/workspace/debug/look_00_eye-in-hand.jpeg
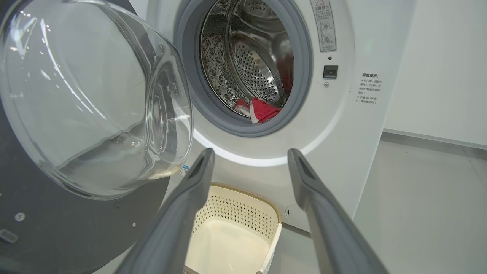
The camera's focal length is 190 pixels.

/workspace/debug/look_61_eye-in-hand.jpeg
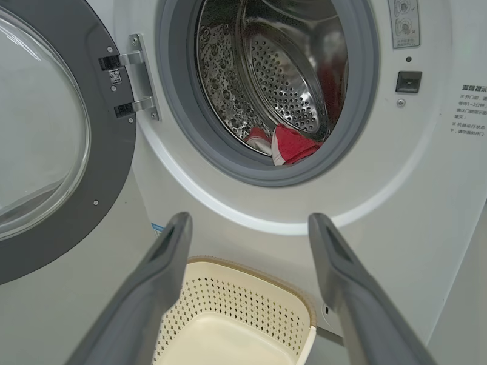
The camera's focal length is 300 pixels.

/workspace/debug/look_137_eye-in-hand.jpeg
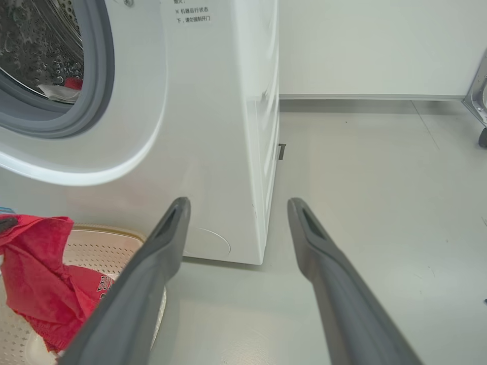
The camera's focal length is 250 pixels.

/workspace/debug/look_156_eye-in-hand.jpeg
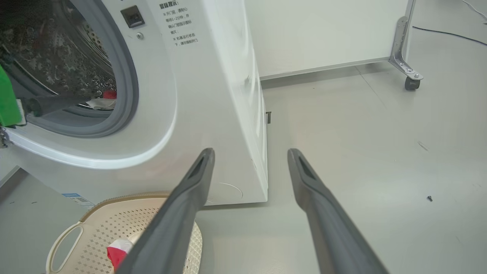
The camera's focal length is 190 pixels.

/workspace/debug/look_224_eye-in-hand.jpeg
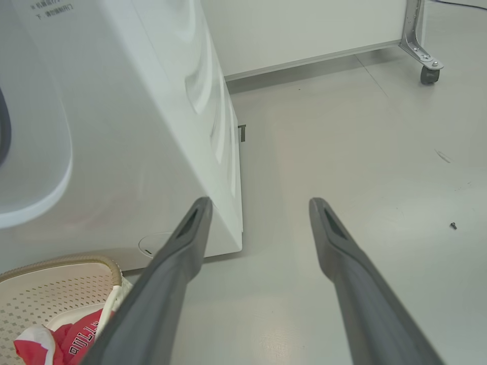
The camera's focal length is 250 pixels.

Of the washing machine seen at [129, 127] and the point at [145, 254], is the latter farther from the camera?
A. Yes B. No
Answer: A.
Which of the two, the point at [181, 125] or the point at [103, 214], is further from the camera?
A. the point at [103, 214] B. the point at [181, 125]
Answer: A.
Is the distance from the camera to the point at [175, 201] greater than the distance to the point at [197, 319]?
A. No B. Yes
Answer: A.
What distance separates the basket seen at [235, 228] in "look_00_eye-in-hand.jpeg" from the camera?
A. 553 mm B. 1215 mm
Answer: A.
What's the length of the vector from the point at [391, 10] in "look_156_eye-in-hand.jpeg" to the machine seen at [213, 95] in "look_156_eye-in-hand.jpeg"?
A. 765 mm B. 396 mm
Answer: A.
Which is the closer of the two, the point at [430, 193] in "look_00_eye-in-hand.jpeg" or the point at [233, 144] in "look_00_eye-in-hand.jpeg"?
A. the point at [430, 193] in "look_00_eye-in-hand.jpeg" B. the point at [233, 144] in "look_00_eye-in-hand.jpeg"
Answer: B.
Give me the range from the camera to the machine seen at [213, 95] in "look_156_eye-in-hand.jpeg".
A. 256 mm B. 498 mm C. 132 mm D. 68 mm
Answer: A.
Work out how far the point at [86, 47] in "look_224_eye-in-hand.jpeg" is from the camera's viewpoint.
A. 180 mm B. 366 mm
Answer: A.
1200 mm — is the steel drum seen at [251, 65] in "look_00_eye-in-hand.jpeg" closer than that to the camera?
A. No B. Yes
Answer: B.
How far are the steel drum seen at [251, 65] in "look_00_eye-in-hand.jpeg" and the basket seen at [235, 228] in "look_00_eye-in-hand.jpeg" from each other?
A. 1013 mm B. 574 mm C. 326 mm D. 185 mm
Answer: B.
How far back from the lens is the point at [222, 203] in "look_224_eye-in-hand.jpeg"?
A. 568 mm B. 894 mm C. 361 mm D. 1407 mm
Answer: C.
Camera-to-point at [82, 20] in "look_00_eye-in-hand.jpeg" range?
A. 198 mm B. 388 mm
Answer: A.
